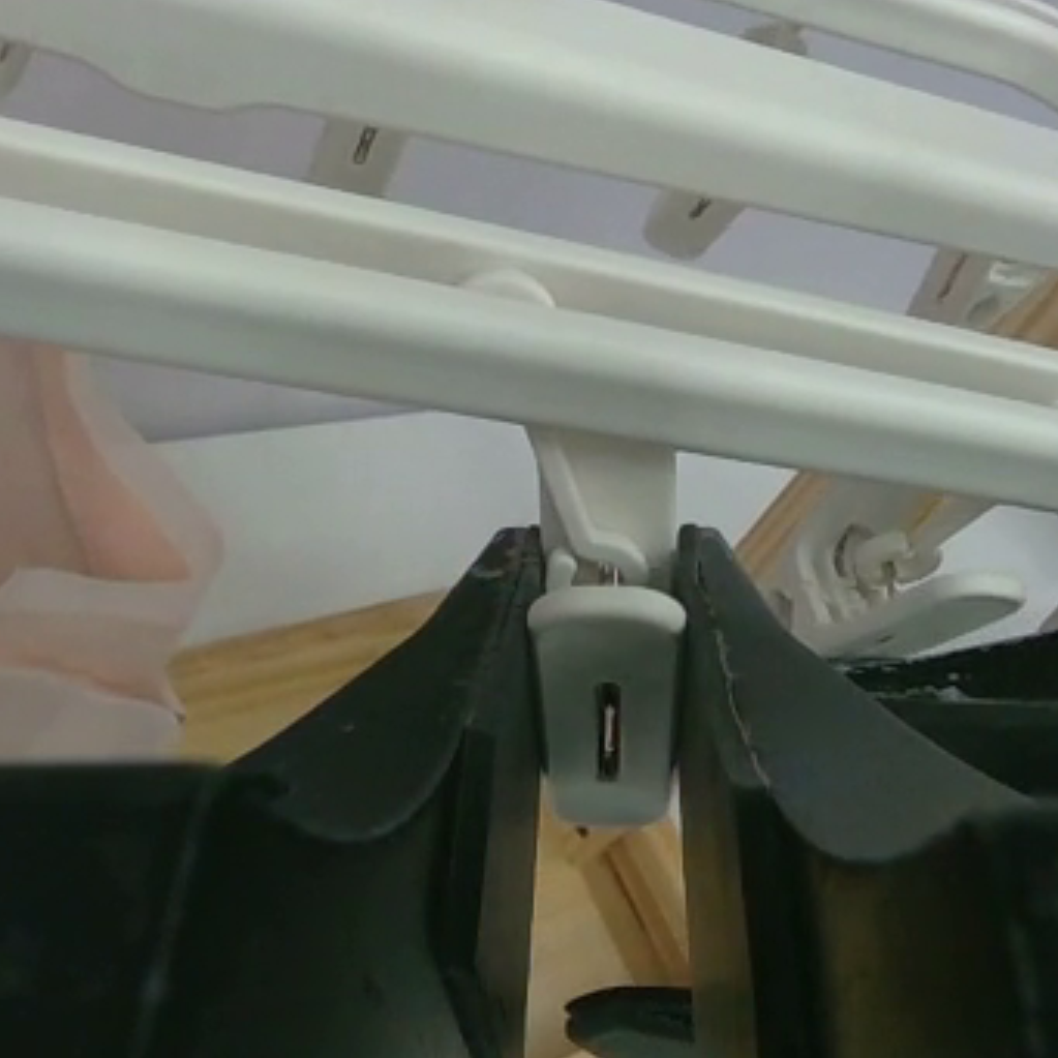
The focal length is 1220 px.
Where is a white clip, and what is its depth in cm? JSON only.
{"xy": [606, 631], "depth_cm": 12.1}
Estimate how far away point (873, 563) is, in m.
0.180
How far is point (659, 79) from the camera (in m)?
0.156
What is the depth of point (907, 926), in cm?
3.8
